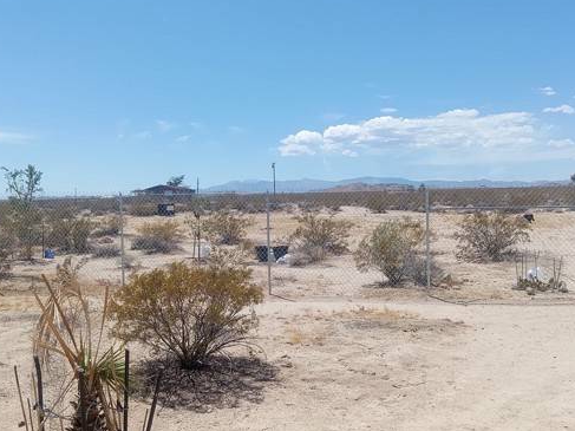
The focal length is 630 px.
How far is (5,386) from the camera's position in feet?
23.5

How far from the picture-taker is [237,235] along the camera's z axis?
82.6 feet

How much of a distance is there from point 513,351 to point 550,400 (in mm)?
1983

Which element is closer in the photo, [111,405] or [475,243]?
[111,405]

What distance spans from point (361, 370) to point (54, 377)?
3624 mm

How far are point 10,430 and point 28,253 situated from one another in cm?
1559

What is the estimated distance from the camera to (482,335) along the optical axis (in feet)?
30.2

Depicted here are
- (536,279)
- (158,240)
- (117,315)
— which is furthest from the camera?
(158,240)

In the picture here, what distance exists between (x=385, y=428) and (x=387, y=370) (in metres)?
1.80

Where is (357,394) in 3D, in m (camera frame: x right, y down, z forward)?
(0.74, 1.90, 6.68)

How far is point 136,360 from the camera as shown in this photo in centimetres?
780

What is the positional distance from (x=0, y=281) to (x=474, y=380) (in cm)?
1279

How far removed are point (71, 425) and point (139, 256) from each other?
16.4 m

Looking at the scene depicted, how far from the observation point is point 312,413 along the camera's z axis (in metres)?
6.17

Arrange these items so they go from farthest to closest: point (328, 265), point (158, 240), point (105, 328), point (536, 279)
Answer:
1. point (158, 240)
2. point (328, 265)
3. point (536, 279)
4. point (105, 328)

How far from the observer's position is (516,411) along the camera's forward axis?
6.10 meters

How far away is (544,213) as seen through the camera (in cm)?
4181

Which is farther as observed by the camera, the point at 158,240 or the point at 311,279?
the point at 158,240

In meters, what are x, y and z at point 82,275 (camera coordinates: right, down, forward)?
(-5.44, 1.60, 16.74)

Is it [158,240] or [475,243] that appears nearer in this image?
[475,243]

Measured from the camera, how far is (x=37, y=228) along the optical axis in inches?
855

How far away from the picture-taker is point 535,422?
19.1ft

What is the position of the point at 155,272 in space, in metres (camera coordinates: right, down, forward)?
(-1.52, 0.65, 7.25)
